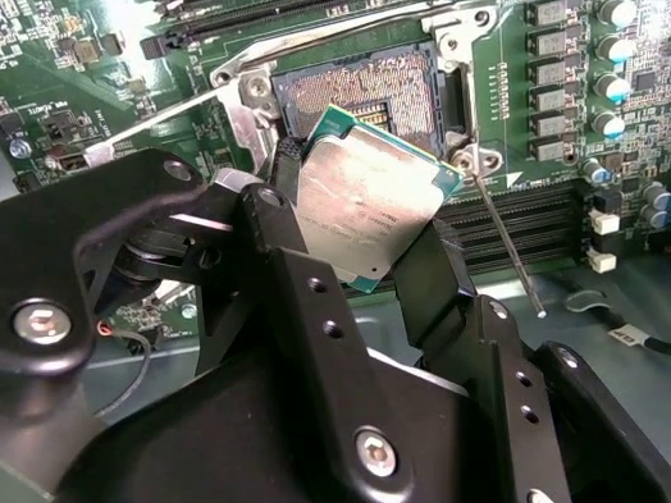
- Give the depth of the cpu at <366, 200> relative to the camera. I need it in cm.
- around 15.2 centimetres
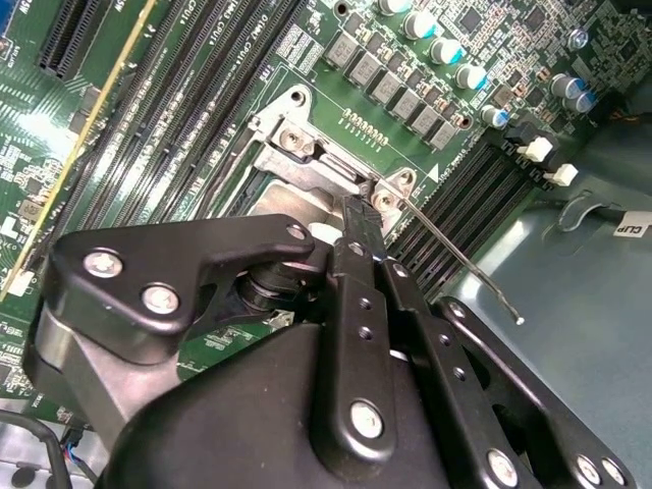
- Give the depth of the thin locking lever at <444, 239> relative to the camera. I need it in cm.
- around 18.3 centimetres
